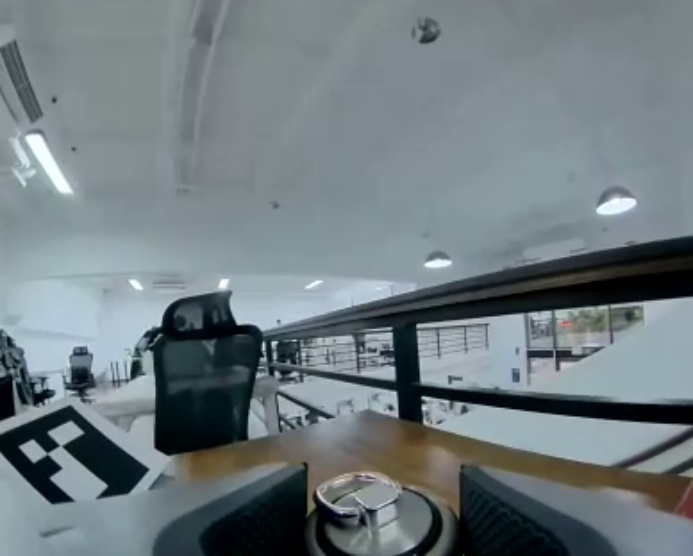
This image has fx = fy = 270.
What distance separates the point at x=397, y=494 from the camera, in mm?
69
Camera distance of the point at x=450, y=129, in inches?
119.8
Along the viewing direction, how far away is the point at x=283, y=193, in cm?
403.6
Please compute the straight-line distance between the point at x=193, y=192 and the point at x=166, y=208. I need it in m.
0.500
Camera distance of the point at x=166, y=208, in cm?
369.3
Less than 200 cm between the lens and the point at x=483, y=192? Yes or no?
no
